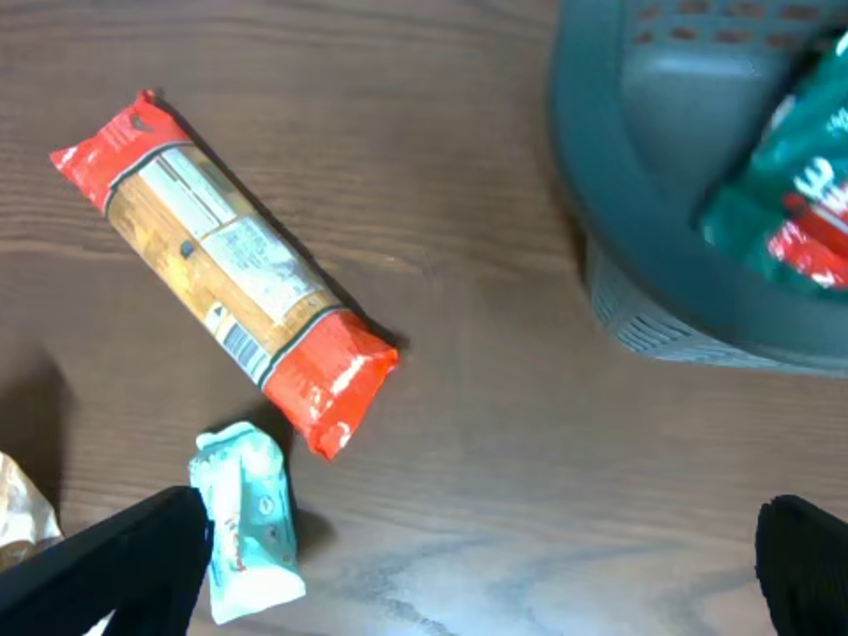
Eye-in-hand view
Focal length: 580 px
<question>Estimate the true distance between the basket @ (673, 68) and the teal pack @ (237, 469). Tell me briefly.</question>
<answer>Roughly 41.2 centimeters in a straight line.</answer>
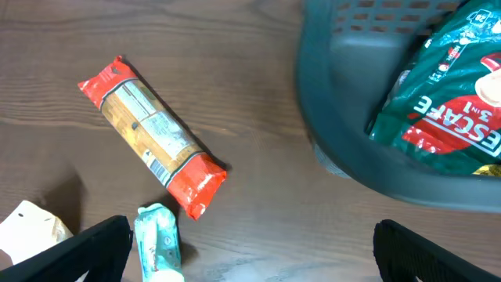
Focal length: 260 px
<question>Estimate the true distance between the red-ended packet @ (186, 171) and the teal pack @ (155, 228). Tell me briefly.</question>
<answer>Roughly 8.8 centimeters in a straight line.</answer>
